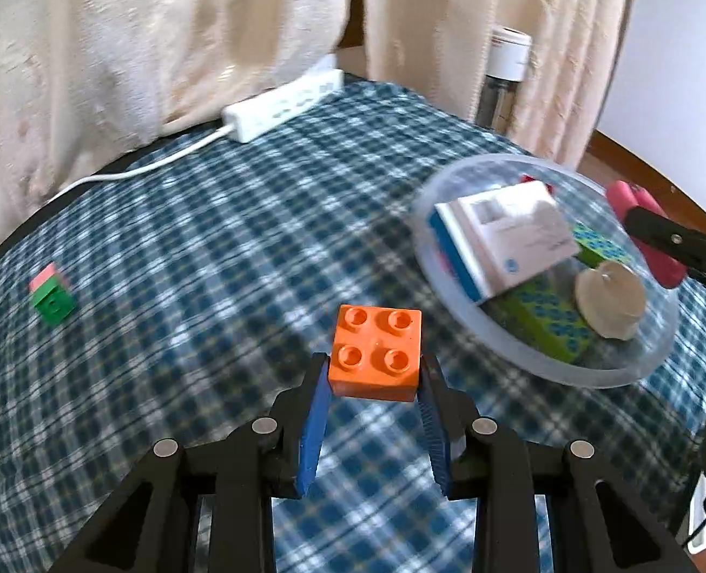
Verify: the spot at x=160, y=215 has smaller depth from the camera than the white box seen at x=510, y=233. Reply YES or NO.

NO

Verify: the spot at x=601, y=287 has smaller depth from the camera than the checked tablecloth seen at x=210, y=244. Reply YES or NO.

YES

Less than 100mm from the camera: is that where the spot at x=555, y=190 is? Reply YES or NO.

NO

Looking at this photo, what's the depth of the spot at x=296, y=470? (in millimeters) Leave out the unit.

68

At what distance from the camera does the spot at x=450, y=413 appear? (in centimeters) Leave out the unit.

8.3

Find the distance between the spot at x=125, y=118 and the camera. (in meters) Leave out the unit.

0.289

